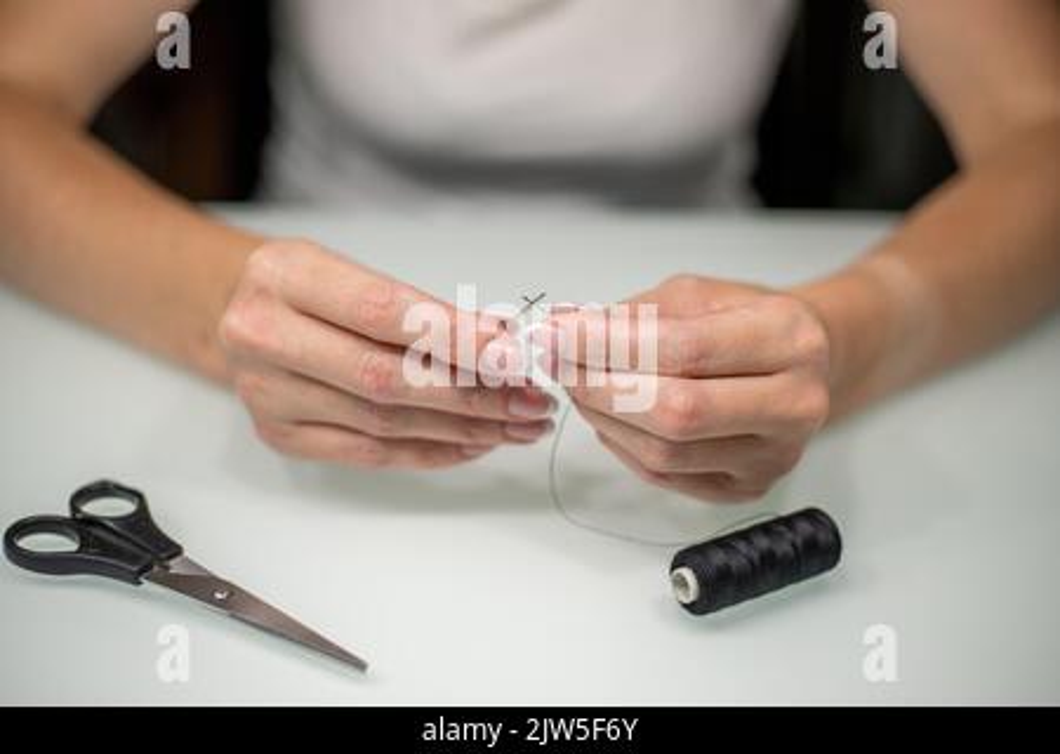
(1) In the real world, how wide is the black thread spool at [754, 561]?
Solution: 19 millimetres
(2) How long is the black thread spool at [754, 561] at its longest point?
Solution: 49 millimetres
(3) If you stretched a string from the scissor handle at [126, 521] straight to the scissor blade at [250, 611], how long would it be?
Solution: 53 millimetres
(4) Let me know the depth of the scissor blade at [250, 611].
Solution: 592 millimetres
